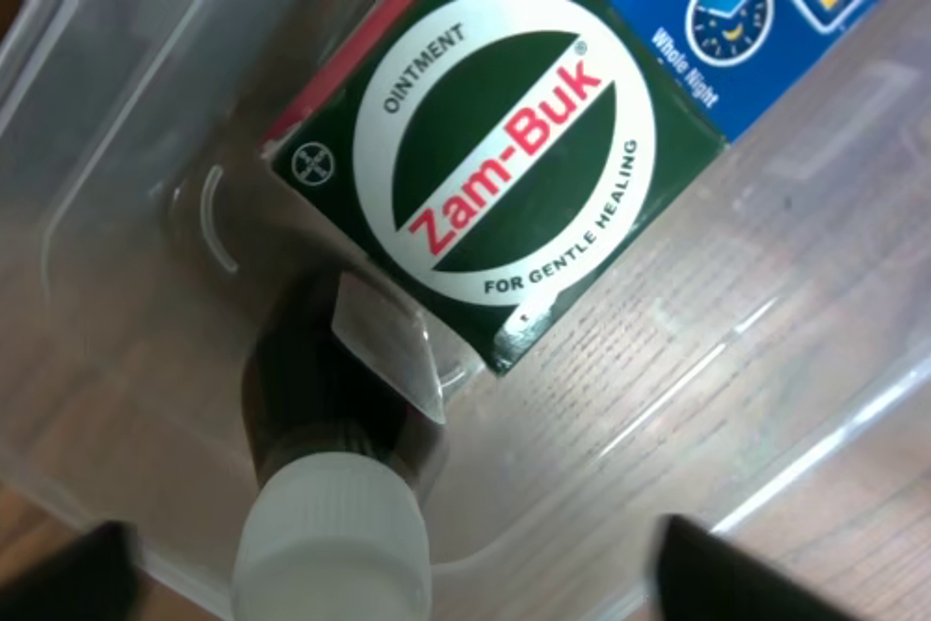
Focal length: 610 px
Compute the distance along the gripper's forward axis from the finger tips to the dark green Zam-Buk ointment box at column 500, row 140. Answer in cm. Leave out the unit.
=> 4.2
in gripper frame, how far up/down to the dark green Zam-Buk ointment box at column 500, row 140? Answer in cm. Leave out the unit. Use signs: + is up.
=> 5.6
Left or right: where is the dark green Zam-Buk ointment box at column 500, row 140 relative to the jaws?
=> right
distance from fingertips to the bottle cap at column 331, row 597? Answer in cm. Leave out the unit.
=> 1.2
